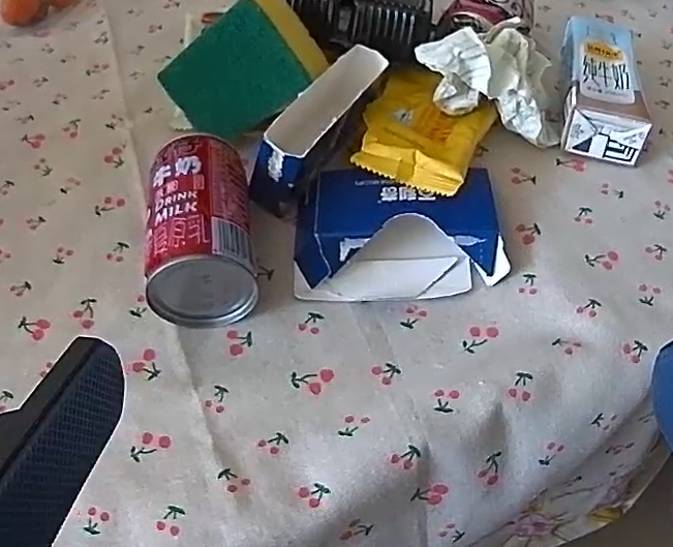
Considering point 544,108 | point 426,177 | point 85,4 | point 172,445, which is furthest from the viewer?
point 85,4

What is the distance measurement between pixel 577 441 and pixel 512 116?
181mm

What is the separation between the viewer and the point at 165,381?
275 mm

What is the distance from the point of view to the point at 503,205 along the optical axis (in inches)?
12.82

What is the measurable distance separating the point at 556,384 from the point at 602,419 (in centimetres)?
3.1

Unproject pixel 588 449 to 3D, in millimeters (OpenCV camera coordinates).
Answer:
(114, 86, 272)

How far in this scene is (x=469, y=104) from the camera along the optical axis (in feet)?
1.11

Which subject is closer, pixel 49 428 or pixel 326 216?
pixel 49 428

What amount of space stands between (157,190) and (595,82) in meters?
0.25

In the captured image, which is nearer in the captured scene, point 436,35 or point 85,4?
point 436,35

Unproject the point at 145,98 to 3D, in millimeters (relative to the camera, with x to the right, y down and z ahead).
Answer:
(-131, -114, 405)

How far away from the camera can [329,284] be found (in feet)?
1.01

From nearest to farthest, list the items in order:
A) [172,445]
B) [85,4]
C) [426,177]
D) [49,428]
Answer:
1. [49,428]
2. [172,445]
3. [426,177]
4. [85,4]

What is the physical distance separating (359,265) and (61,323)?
152 millimetres

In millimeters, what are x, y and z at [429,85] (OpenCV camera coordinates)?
(56, -113, 369)

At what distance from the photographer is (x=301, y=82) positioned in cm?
31.3

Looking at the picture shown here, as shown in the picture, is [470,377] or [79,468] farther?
[470,377]

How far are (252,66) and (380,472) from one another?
20.9 centimetres

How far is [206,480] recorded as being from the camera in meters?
0.24

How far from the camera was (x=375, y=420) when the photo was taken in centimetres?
25.9

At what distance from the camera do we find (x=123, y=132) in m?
0.38

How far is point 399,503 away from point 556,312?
0.11m

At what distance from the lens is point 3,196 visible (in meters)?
0.35
